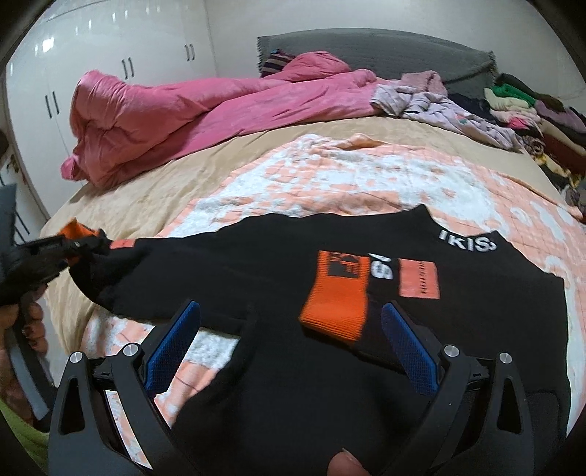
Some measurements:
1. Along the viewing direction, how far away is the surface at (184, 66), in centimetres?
about 164.1cm
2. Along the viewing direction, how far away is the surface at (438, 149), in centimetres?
about 47.5cm
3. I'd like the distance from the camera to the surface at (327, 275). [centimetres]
about 20.3cm
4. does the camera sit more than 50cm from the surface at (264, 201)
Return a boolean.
false
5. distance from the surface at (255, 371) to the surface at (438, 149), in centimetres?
about 63.6cm
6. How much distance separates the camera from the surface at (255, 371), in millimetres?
about 150mm
